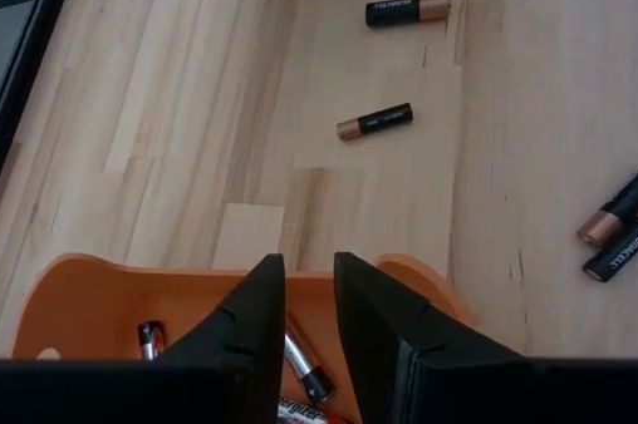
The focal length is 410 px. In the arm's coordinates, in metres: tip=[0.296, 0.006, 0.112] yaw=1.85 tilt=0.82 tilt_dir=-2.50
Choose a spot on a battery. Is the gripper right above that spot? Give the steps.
Battery: pixel (628, 242)
Spot straight below the gripper: (369, 320)
Offset right in the image: about 0.111 m
Offset up in the image: about 0.024 m
Image right, in the arm's axes = (cos(yaw), sin(yaw)) = (cos(1.85), sin(1.85)) = (-0.276, 0.961)
Image up, in the arm's axes = (-sin(yaw), cos(yaw)) = (-0.961, -0.276)
Move = offset right * image right + offset up * image up = 0.111 * (-0.276, 0.961) + 0.024 * (-0.961, -0.276) = (-0.054, 0.100) m
Goal = tip + move = (0.296, 0.006) + (-0.054, 0.100) = (0.242, 0.106) m
Distance to move = sqrt((-0.054)^2 + 0.100^2) = 0.114 m
Lined up (within 0.02 m)? 0.114 >= 0.02, so no
